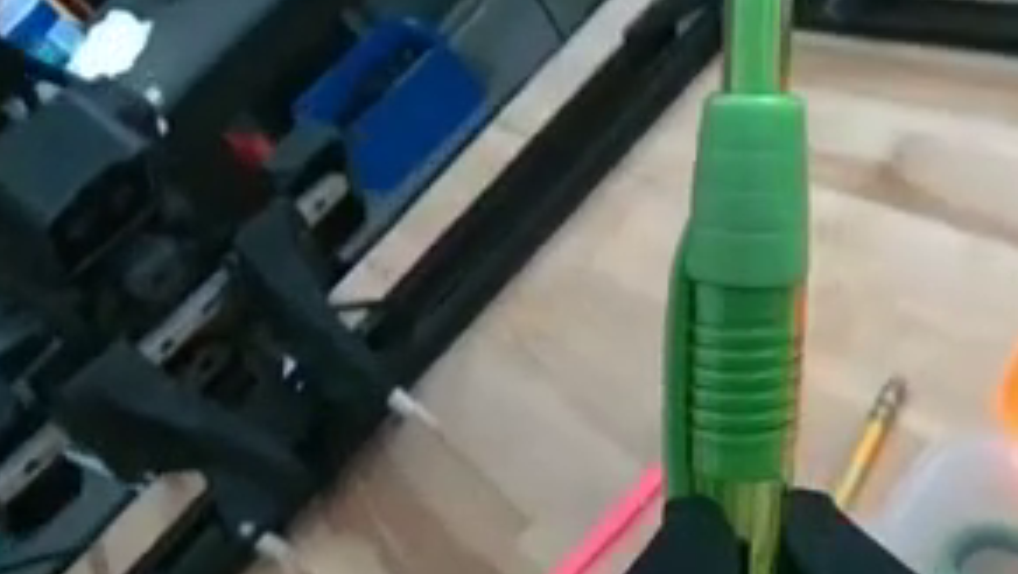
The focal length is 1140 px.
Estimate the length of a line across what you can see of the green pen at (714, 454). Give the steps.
Actual span ≈ 1.2 cm
Opposite edges: (662, 452), (791, 459)
Apparent span = √((791 - 662)² + (459 - 452)²) = 129 px
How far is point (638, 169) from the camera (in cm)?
67.0
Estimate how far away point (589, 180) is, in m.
0.686
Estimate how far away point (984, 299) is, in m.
0.442
